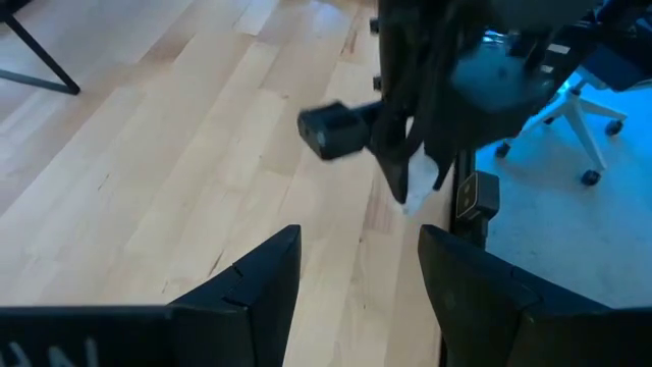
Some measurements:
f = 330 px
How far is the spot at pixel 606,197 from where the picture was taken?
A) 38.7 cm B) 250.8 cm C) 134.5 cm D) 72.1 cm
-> C
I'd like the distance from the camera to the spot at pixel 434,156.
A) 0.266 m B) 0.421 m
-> A
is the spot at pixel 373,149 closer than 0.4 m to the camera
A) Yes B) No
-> A
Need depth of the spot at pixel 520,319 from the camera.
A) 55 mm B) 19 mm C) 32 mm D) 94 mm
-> A
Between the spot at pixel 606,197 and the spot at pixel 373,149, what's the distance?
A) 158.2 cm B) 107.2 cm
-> A
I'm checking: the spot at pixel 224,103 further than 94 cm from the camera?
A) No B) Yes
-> A
